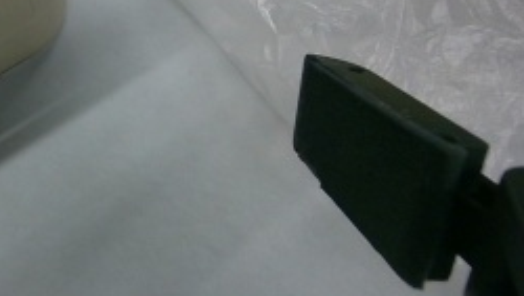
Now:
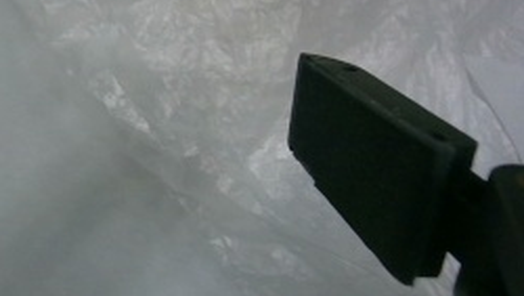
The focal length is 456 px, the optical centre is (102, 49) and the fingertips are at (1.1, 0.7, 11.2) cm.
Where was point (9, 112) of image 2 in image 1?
[218, 144]
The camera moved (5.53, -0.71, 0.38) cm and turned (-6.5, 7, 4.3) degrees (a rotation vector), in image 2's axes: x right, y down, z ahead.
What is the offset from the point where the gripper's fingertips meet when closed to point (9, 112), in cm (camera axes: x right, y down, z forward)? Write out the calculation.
In image 1: (218, 144)
Lens distortion: small
With the camera's turn undone = (218, 144) rotated by (6.5, -7, -4.3) degrees = (163, 83)
Disparity in x = 163 - 9 = 154 px
Pixels from centre = 163 - 102 = 61 px
Depth = (focal length * move right - pixels from centre * move ahead) / disparity = (456 * 5.53 - 61 * 0.38) / 154 = (2521.68 - 23.18) / 154 = 2498.5 / 154 = 16.2 cm
Right of the camera = (x - centre x) * depth / focal length = (9 - 102) * 16.2 / 456 = -3.3 cm
Down from the camera = (y - centre y) * depth / focal length = (112 - 49) * 16.2 / 456 = 2.2 cm
From the fingertips = (right, down, depth) - fingertips = (-3.3, 2.2, 16.2) - (1.1, 0.7, 11.2) = (-4.4, 1.5, 5.0) cm
Between the fingers? no
